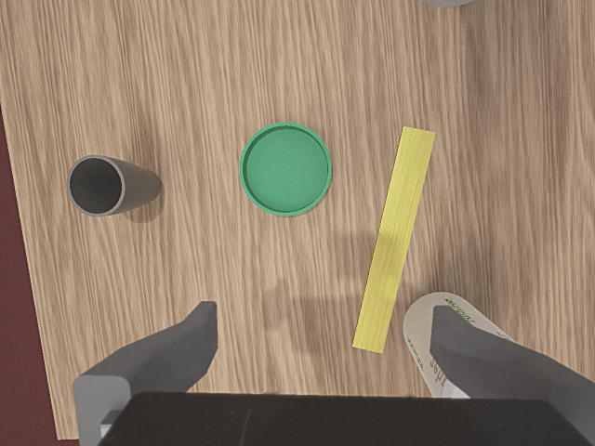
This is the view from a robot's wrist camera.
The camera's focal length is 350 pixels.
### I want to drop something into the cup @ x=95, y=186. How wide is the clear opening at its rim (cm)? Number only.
4.2

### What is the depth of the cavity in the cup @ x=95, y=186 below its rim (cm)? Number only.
6.8

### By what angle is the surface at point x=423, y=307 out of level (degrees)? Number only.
90

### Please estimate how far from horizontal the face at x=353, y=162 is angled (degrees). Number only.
0

